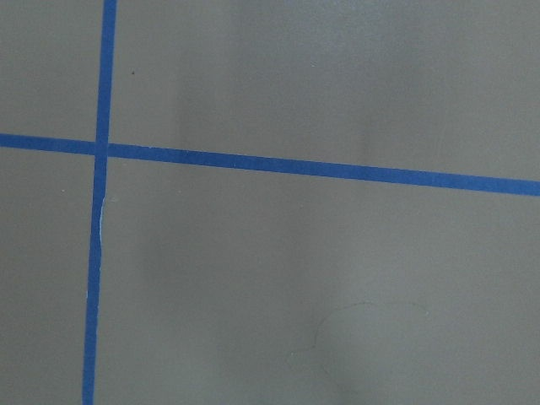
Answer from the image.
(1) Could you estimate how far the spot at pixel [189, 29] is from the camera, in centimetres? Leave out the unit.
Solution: 27.5
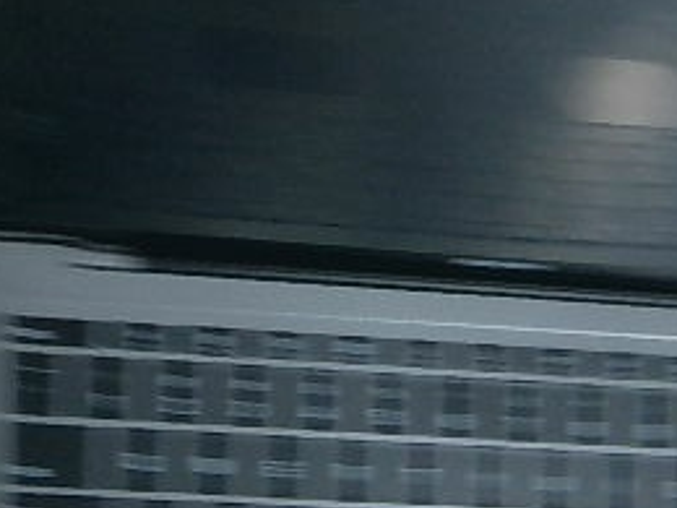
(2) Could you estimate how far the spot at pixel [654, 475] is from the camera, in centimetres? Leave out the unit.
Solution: 36.4
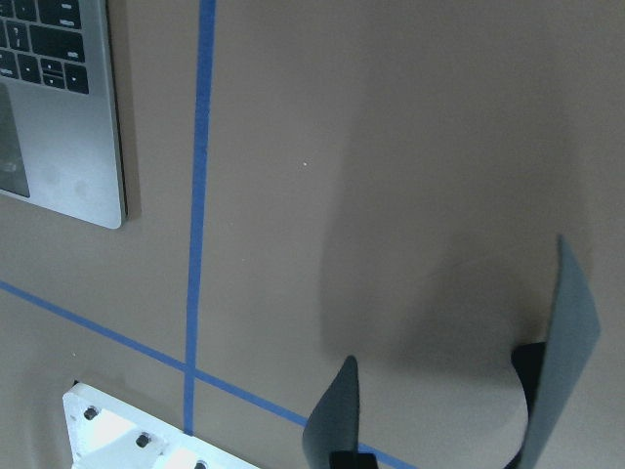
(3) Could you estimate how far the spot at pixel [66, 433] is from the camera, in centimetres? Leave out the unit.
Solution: 49.9
